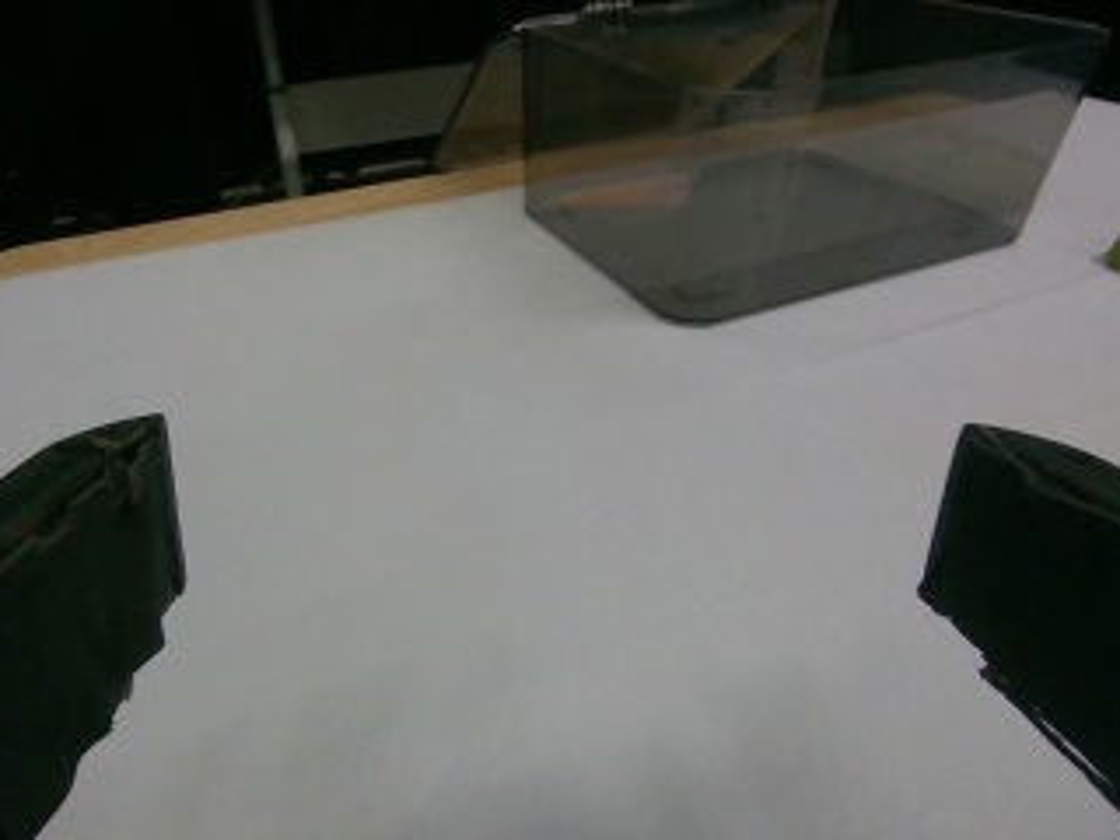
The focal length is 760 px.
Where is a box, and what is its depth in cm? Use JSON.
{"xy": [789, 148], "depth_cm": 29.0}
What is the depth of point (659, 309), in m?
0.335
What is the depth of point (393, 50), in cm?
161.0
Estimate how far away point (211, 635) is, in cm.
20.6
